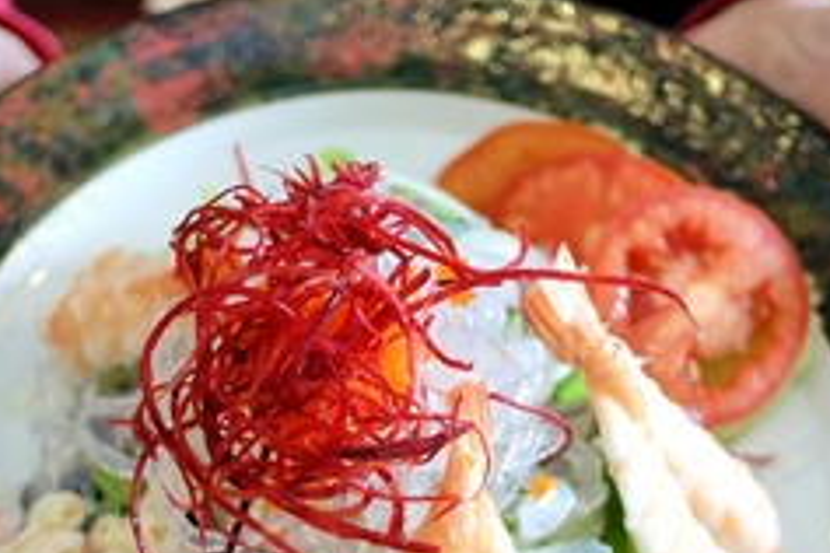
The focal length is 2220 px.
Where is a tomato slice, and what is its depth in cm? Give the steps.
Pixel: (716, 295)
Endpoints: (649, 201), (765, 404)
Size in the image = sqrt((765 - 649)^2 + (404 - 201)^2) = 234 px
Real size ≈ 5.6 cm
Depth = focal length * real size / size in the image = 2220 * 5.6 / 234 = 53.1 cm
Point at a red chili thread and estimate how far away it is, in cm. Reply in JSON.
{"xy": [299, 372], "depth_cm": 48.2}
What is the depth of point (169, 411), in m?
0.500
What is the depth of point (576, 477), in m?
0.515
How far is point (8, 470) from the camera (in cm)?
52.5
